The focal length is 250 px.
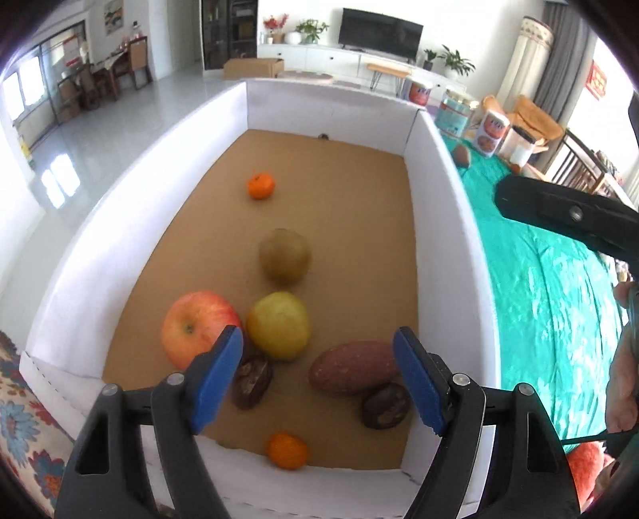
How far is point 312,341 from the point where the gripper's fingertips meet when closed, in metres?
0.07

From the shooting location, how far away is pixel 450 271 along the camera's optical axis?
0.546 ft

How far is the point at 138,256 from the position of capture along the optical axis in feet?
0.71

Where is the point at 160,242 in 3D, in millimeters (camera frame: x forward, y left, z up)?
(234, 173, 24)

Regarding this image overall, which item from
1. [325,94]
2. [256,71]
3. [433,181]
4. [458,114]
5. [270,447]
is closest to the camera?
[270,447]

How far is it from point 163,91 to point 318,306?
3.46 meters

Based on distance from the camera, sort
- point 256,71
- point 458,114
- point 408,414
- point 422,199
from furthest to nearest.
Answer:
point 256,71 > point 458,114 > point 422,199 > point 408,414

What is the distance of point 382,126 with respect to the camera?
33.8cm

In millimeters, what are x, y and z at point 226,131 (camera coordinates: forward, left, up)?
(322, 138, 203)

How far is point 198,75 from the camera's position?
2339mm

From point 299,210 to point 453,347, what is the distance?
21.0 centimetres

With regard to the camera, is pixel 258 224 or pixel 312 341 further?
pixel 258 224

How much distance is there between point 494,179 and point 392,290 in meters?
0.41

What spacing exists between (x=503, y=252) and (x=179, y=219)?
435mm

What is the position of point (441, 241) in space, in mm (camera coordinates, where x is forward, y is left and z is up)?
(192, -108, 19)

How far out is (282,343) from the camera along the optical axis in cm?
16.3

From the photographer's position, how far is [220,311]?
15.2 cm

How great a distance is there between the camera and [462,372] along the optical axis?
11.6 cm

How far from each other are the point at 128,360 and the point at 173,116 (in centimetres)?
231.3

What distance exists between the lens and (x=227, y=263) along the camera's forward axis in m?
0.23

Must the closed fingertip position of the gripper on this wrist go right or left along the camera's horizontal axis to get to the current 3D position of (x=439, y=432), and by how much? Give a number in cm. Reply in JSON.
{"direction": "right", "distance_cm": 3.9}

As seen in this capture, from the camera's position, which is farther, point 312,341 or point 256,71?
point 256,71

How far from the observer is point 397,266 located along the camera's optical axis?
0.804ft

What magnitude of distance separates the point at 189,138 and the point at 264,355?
0.27 metres

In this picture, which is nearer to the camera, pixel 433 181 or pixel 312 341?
pixel 312 341

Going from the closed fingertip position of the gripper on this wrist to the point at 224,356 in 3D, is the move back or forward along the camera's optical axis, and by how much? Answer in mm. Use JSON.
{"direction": "back", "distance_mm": 43}

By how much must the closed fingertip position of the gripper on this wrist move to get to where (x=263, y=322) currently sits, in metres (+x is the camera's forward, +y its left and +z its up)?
(0.030, 0.036, -0.005)
